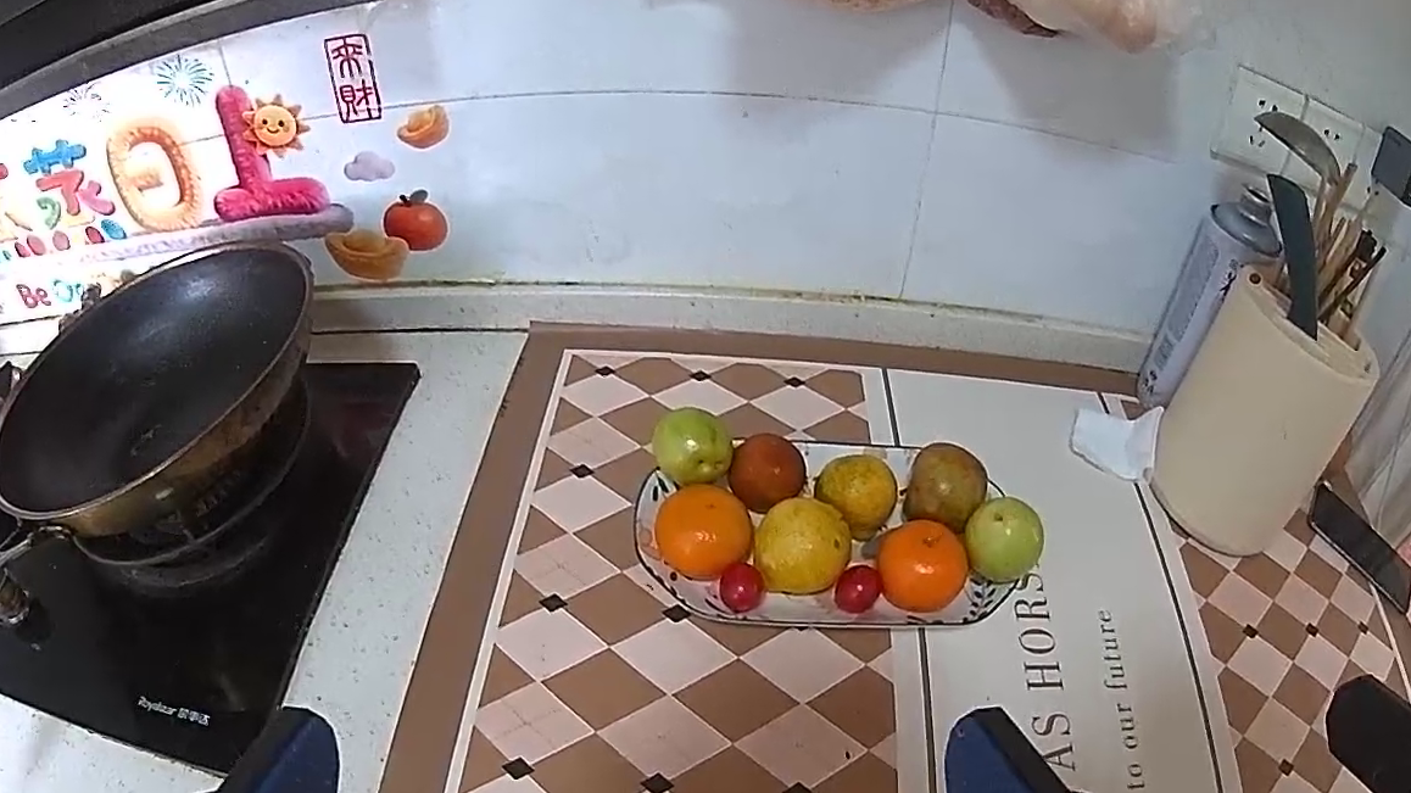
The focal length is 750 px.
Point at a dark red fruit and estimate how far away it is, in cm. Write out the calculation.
Position in the image: (768, 469)
Edge pixels: (731, 488), (800, 452)
Apparent span = sqrt((800 - 731)^2 + (488 - 452)^2) = 78 px
Physical span ≈ 5.4 cm
Depth = focal length * physical span / apparent span = 750 * 5.4 / 78 = 51.9 cm
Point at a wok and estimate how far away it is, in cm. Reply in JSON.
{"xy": [152, 400], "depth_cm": 56.7}
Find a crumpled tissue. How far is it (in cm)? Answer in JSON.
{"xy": [1115, 442], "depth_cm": 57.1}
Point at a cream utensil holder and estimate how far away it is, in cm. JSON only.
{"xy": [1261, 436], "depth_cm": 42.0}
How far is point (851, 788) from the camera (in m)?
0.410
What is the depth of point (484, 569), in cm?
52.6
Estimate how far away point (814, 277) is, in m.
0.644
